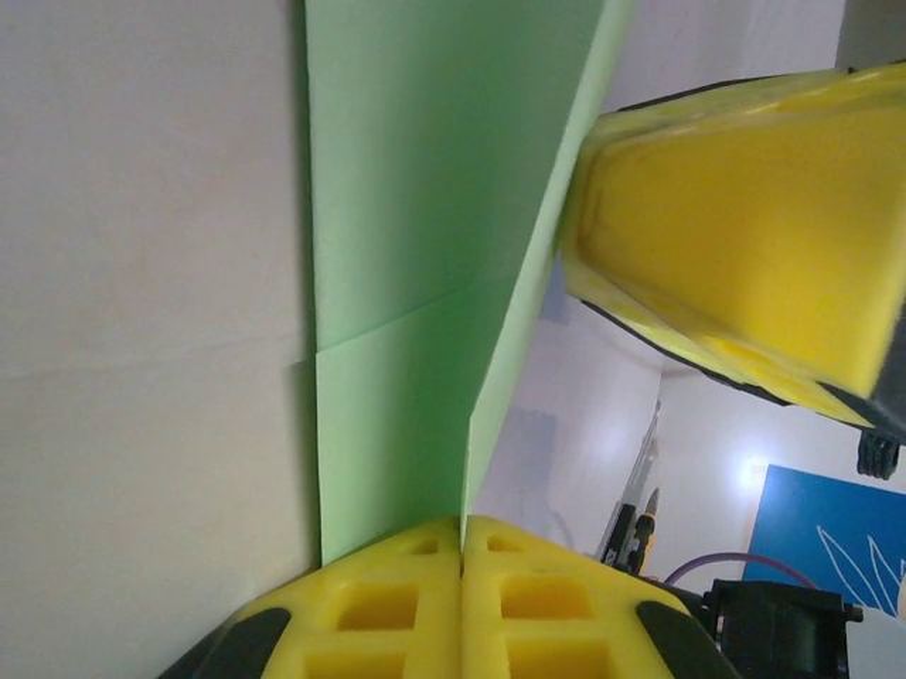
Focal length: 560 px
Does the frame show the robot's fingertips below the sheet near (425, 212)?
yes
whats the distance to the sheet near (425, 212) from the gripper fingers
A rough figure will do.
2 in
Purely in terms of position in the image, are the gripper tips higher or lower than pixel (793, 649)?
higher
